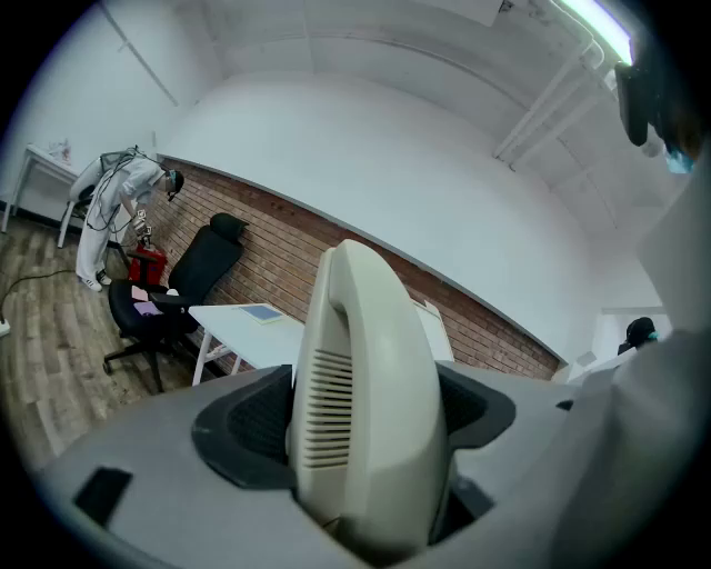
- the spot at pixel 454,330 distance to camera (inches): 43.0
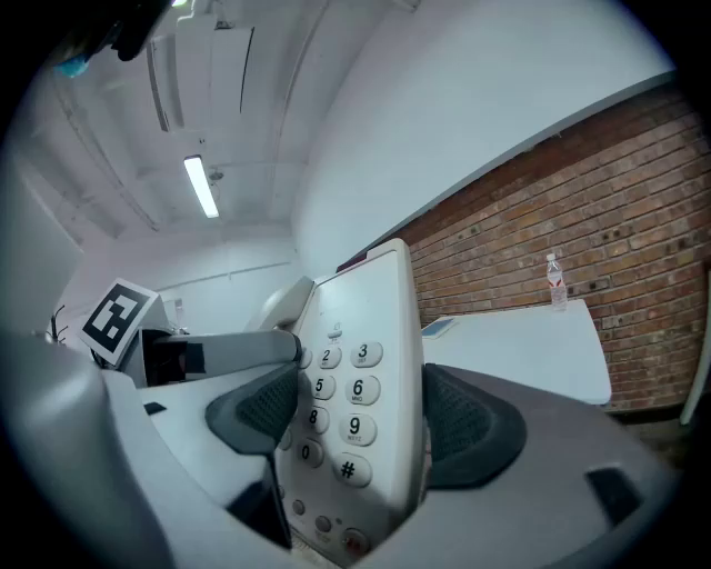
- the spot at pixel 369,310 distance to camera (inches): 3.9
